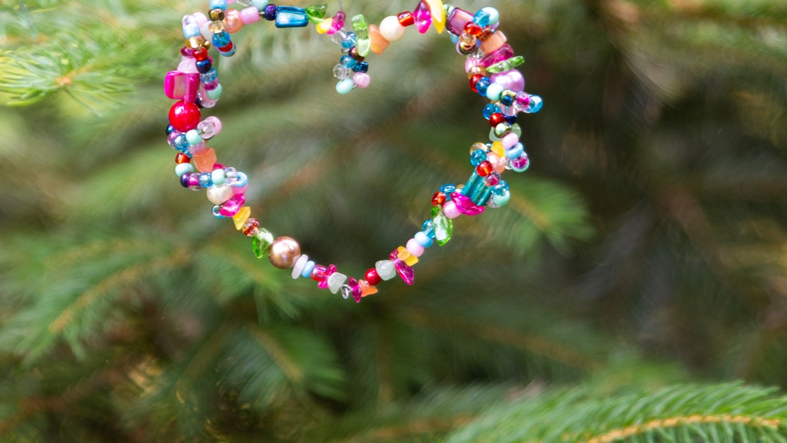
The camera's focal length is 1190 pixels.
1. Jaw opening for the beaded heart ornament? Reply in plain English.
For the beaded heart ornament, the width is 7.4 centimetres.
2. What is the distance between the camera and the beaded heart ornament? Reply in plain English.
As far as I can tell, the beaded heart ornament is 32.5 centimetres from the camera.
